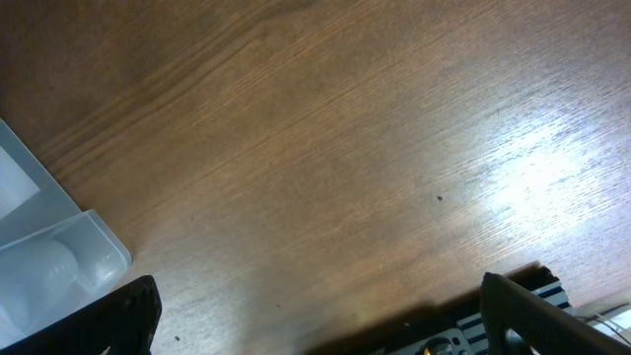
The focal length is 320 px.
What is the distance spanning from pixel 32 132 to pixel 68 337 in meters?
0.335

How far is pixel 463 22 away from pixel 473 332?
0.922ft

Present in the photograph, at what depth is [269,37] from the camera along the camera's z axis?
262mm

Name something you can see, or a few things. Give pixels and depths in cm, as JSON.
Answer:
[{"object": "container", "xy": [49, 257], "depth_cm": 33.4}]

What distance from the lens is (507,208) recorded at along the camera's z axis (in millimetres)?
295

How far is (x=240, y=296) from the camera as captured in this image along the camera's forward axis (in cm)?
34.8

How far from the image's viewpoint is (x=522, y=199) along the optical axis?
0.957ft

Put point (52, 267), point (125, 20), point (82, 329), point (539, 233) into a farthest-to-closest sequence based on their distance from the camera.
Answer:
point (52, 267)
point (539, 233)
point (125, 20)
point (82, 329)

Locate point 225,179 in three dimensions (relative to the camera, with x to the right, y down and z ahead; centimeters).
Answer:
(-8.3, 0.3, 30.5)

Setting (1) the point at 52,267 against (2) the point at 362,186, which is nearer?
(2) the point at 362,186

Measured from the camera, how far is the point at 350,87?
0.271 m

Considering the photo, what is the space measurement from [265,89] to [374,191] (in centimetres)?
13.4

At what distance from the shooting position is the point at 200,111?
0.286 meters

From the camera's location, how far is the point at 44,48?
10.94 inches

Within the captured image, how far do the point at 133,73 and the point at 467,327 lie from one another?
39.0cm

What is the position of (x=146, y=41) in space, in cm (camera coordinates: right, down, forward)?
(-14.1, -11.4, 27.0)

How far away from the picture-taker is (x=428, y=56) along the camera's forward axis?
259 millimetres

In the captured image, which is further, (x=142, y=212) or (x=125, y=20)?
(x=142, y=212)
